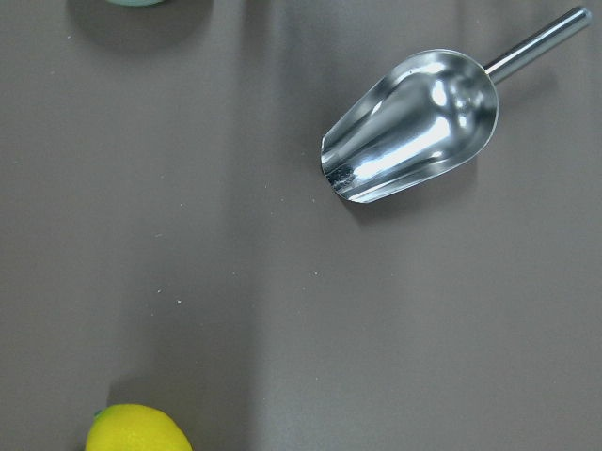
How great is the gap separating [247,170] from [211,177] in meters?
0.032

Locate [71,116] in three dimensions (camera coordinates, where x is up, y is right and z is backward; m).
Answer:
(0.095, -0.203, -0.383)

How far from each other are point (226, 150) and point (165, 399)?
0.706 feet

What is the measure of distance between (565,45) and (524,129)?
89 mm

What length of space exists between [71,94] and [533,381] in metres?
0.467

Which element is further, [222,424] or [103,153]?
[103,153]

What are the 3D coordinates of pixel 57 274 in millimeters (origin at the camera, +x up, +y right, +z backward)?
(-43, -207, -368)

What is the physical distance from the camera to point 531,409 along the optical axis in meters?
0.356

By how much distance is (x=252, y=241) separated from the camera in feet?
1.219

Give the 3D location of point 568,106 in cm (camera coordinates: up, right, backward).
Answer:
(10.4, 23.6, -38.5)

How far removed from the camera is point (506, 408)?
0.357 meters

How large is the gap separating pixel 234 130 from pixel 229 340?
18.1 cm

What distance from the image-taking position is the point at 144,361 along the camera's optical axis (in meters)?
0.360

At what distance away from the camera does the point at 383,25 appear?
39.4cm

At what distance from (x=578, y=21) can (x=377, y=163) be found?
0.188 metres

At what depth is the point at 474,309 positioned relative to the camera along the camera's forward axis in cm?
36.6

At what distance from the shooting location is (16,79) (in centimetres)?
38.7

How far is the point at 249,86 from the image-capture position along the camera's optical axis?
387 millimetres

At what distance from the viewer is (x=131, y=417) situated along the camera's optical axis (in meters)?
0.314
